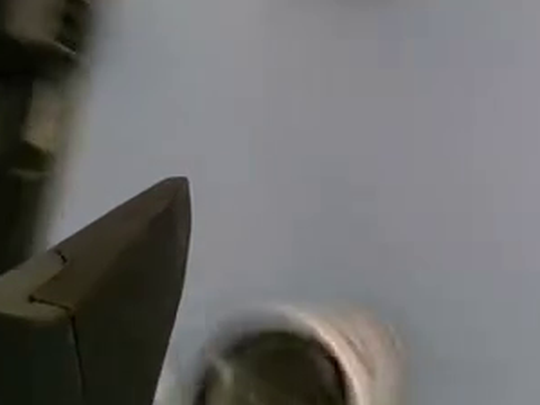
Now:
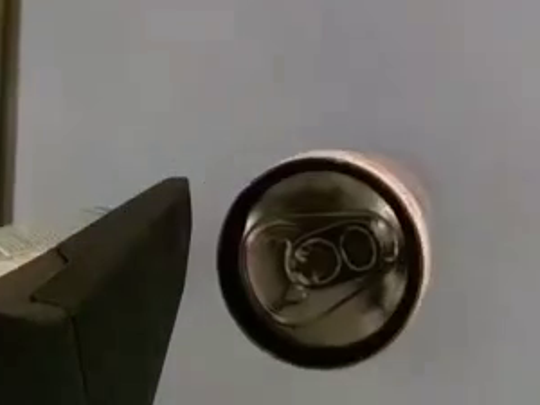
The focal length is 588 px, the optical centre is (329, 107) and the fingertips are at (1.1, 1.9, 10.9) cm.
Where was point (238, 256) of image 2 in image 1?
[210, 402]
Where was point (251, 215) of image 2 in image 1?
[227, 368]
